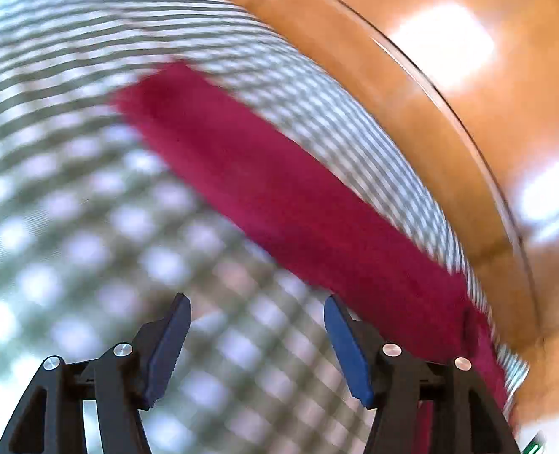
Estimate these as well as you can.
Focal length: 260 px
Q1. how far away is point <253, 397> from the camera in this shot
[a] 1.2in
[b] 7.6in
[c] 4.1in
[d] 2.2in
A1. [c] 4.1in

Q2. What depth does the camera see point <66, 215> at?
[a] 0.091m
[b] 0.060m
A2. [a] 0.091m

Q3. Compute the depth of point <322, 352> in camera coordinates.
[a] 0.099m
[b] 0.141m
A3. [b] 0.141m

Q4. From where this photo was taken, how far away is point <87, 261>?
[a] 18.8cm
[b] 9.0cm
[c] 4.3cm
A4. [b] 9.0cm

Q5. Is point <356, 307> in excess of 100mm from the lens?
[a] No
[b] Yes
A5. [b] Yes

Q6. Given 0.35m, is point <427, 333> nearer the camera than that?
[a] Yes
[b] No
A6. [a] Yes

